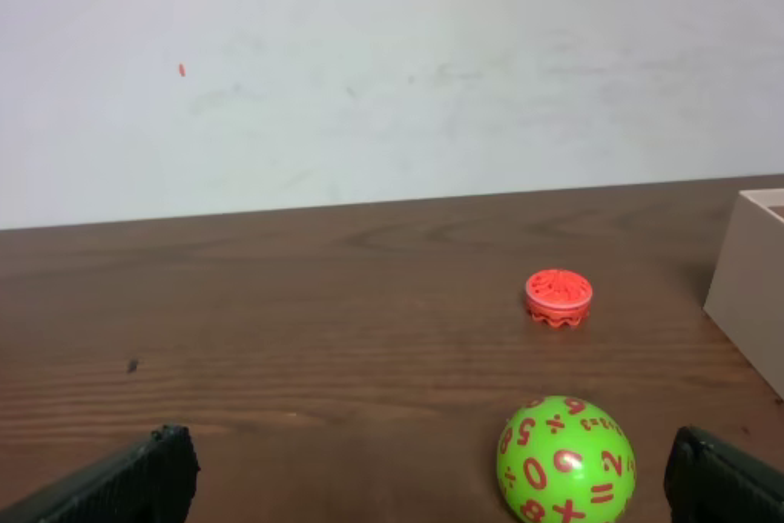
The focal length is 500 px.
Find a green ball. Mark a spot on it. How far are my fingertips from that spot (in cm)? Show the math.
Where the fingertips would meet: at (418, 453), depth ≈ 9.5 cm
Green ball: at (566, 467), depth ≈ 21.3 cm
Forward = object depth - fingertip depth = 21.3 - 9.5 = 11.8 cm
Right of the fingertips ≈ 6.3 cm
Down from the fingertips ≈ 4.8 cm
Total distance = √(forward² + right² + down²) = √(11.8² + 6.3² + 4.8²) = 14.2 cm
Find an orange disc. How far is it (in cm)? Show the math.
Position in the image: (557, 289)
Opposite edges: (527, 298), (591, 298)
Size in pixels = 591 - 527 = 64 px
Physical size ≈ 4.9 cm
Distance = focal length × physical size / size in pixels = 500 × 4.9 / 64 = 38.3 cm
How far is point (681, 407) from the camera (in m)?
0.315
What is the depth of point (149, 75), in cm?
51.5
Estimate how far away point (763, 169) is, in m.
0.619
